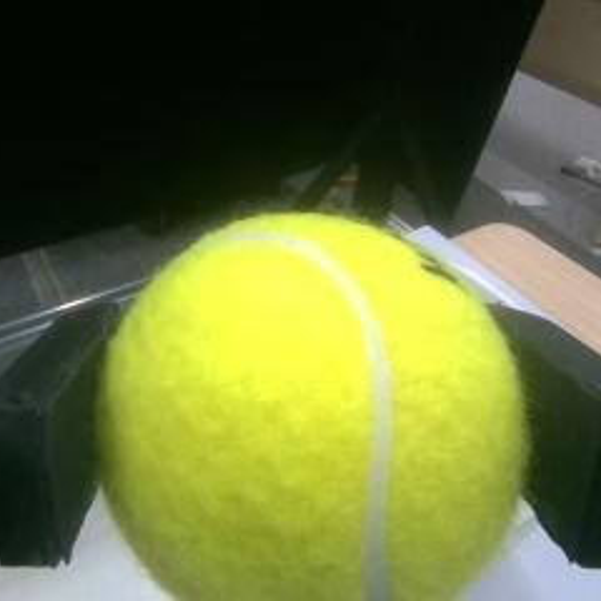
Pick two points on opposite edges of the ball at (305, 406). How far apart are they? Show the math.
Real size ≈ 6.1 cm
Edges: (98, 406), (522, 406)
Apparent size = 522 - 98 = 424 px
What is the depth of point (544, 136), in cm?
207.6
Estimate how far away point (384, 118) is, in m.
1.346
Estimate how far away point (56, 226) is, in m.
1.256
